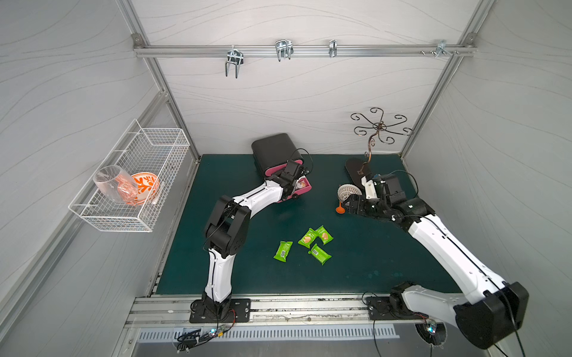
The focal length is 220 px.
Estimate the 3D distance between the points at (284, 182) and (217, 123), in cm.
60.5
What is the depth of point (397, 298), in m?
0.67
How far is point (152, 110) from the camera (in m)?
0.85
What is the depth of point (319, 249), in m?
0.89
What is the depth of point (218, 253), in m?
0.56
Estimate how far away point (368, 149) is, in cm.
101.8
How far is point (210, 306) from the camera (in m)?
0.65
